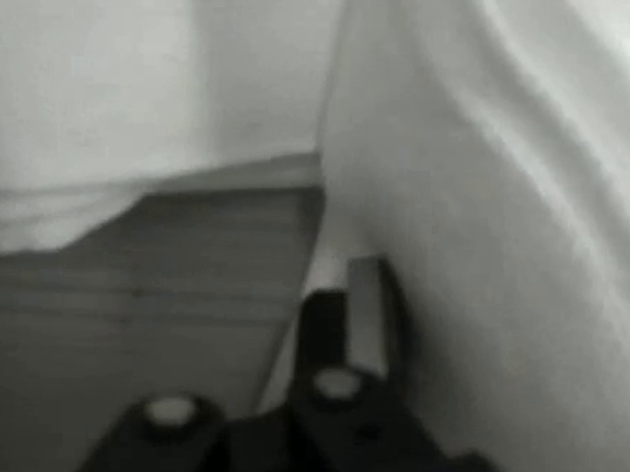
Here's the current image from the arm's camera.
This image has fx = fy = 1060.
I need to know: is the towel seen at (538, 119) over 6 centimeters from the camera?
Yes.

